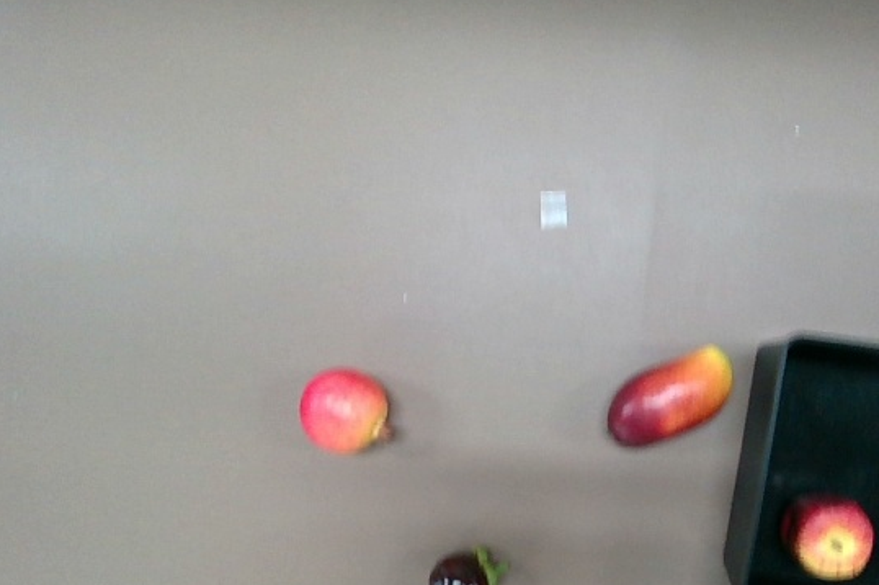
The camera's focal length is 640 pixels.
Prompt: Picture-wise, does getting the small dark fruit at (464, 577) to the box at (842, 417) require moving it down or up?
Response: Up

Prompt: right or left: where does the small dark fruit at (464, 577) have to go to get to the apple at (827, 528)?
Response: Right

Prompt: With fingers that open to 20cm, is the pinkish-red round fruit at (343, 409) too wide for the gripper to close around it?
Response: No

Prompt: right or left: where does the pinkish-red round fruit at (343, 409) have to go to get to the box at (842, 417)?
Response: Right

Prompt: The pinkish-red round fruit at (343, 409) is the goal: which vertical direction on screen gets the apple there?
Response: Up

